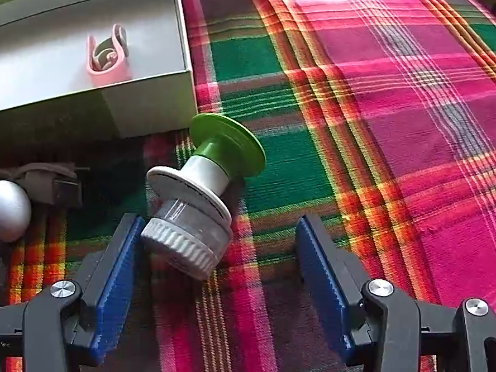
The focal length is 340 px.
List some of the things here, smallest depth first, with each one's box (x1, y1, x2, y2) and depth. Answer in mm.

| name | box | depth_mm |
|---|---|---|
| green and white grinder | [141, 113, 266, 280] | 107 |
| pink plastic clip | [86, 24, 131, 87] | 180 |

